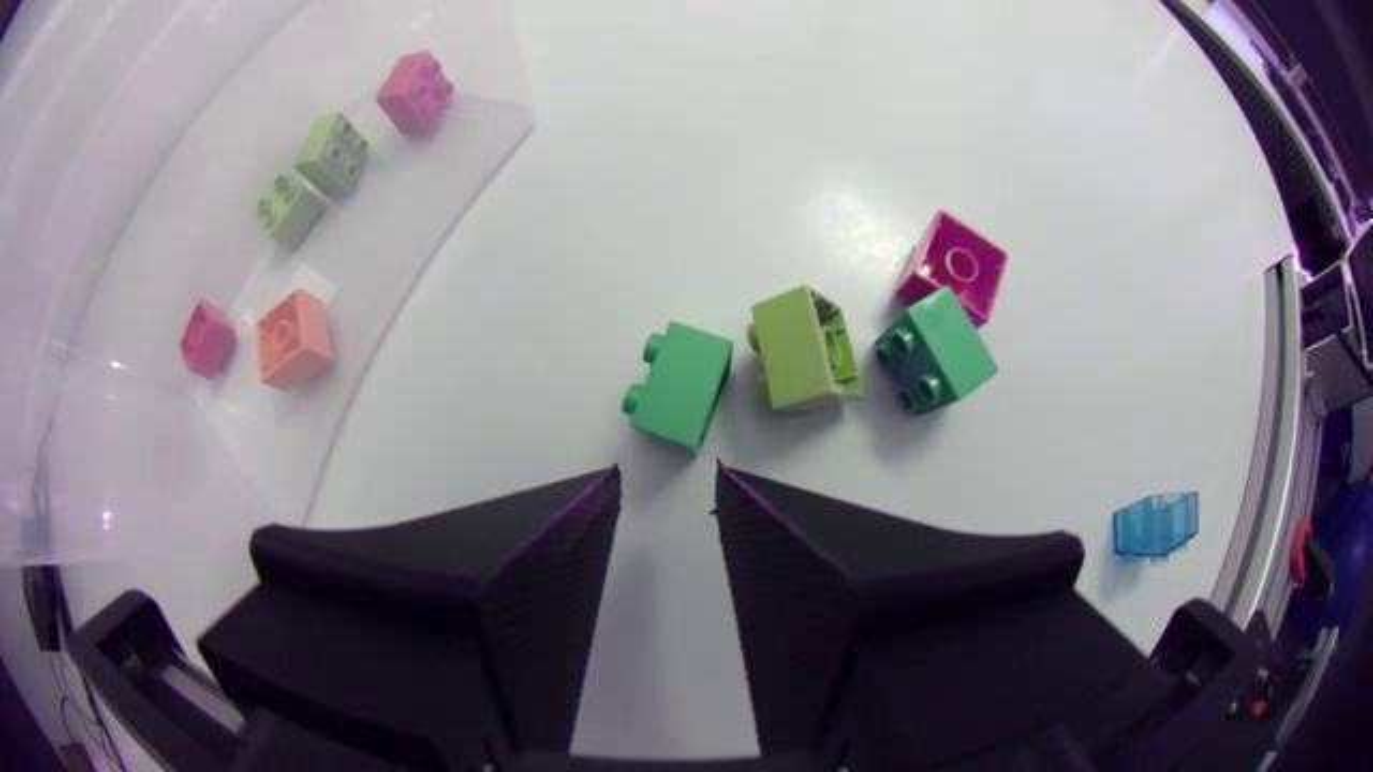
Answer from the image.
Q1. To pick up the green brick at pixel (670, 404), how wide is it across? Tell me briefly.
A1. Close to 0.8 inches.

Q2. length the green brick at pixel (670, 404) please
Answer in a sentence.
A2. That's around 1.2 inches.

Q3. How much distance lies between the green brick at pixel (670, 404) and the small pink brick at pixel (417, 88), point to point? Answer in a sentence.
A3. It comes to 5.3 inches.

